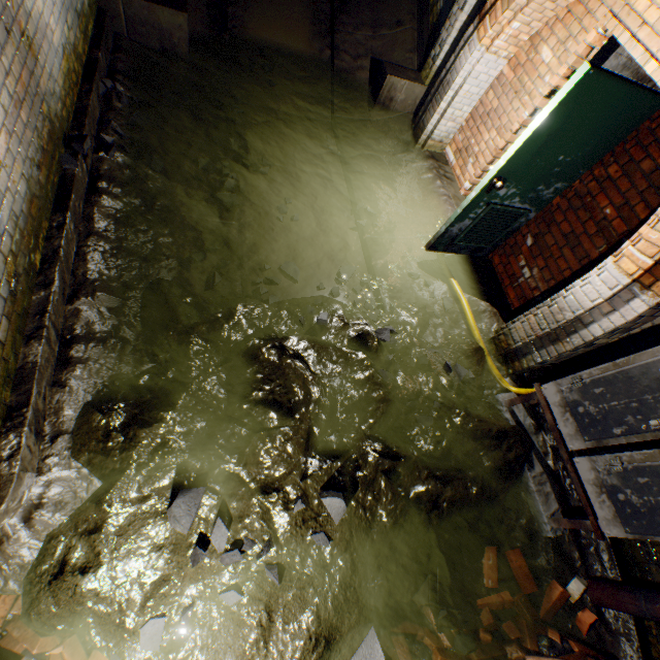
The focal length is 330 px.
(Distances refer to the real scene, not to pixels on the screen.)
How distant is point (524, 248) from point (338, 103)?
3796 mm

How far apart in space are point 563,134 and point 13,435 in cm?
461

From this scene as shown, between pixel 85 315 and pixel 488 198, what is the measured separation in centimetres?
388

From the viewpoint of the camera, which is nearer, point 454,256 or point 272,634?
point 272,634

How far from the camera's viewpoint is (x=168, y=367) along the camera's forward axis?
2.81 m

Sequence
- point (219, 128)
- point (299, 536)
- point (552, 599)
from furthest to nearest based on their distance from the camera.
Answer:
point (219, 128) > point (552, 599) > point (299, 536)

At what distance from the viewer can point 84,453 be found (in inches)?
86.4

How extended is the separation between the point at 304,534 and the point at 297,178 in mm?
4275

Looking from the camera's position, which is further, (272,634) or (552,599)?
(552,599)

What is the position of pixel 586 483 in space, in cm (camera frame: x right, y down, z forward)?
(213, 127, 274)

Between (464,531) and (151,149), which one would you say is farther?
(151,149)

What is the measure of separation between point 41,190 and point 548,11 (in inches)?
204

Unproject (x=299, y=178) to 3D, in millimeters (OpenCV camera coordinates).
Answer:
(-431, -2139, 4672)

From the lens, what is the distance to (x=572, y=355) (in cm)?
329

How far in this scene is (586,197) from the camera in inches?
132

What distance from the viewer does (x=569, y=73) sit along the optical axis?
354 centimetres

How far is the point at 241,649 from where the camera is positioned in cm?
200

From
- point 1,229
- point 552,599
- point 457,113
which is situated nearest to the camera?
point 1,229

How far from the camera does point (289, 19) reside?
5223mm

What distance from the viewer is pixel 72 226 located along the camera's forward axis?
105 inches

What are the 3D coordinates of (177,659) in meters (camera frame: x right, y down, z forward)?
(-0.91, 1.96, 1.97)

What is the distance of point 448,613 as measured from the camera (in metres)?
2.77

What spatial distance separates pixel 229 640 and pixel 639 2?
5940 mm
